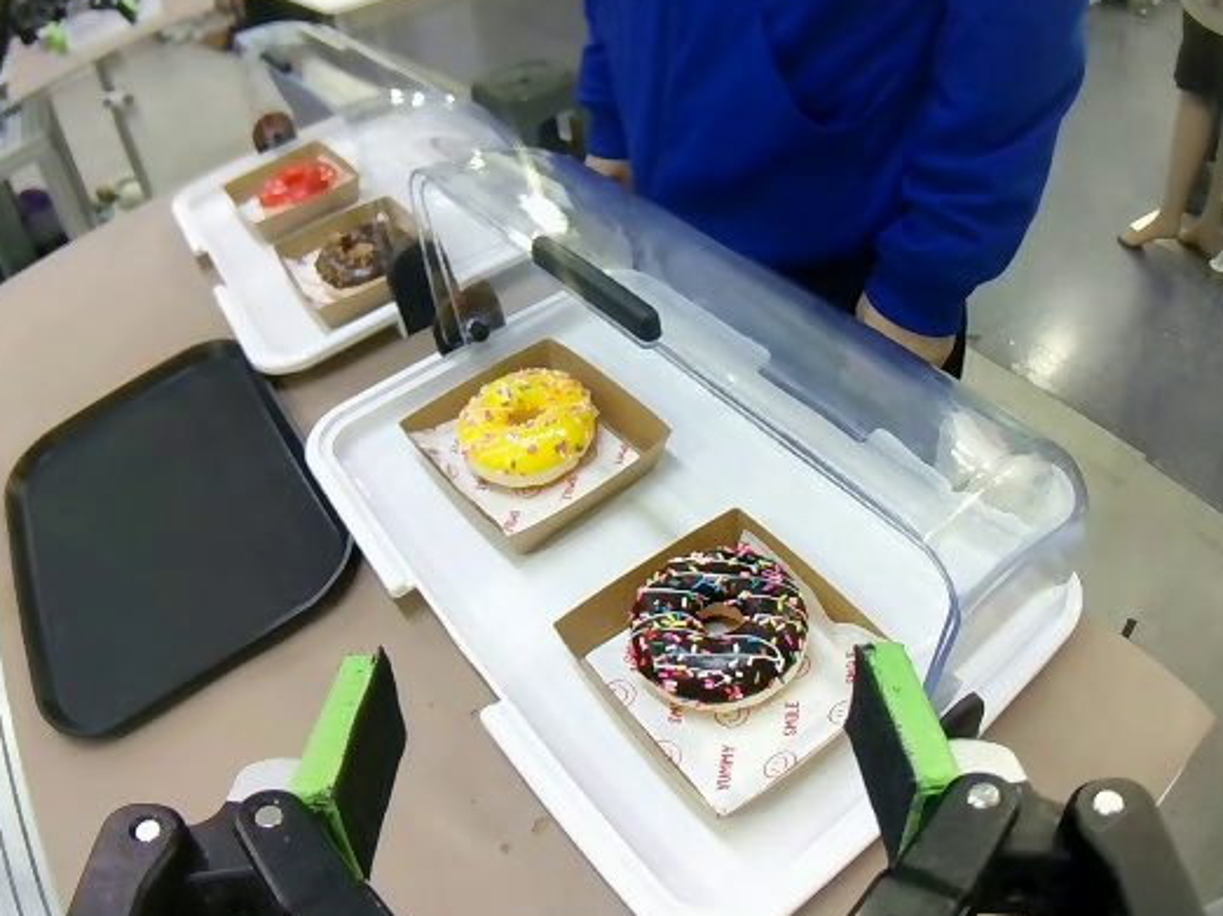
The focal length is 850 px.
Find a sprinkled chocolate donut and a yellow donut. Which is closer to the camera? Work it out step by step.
Sprinkled chocolate donut: at (694, 664), depth ~ 41.2 cm
Yellow donut: at (528, 427), depth ~ 54.9 cm
Compare the depths: 41.2 < 54.9
Answer: sprinkled chocolate donut
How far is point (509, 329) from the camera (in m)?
0.657
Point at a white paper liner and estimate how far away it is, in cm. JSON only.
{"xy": [732, 755], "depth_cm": 40.4}
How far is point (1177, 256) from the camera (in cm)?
213.1
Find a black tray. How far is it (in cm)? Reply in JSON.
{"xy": [174, 528], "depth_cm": 54.2}
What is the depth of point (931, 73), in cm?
50.2
